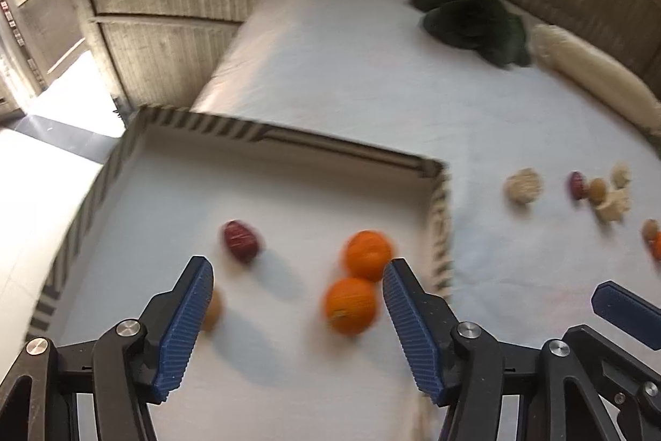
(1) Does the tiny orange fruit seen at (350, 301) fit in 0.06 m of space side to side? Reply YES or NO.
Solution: YES.
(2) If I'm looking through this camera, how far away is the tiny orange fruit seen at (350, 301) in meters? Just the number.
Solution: 0.162
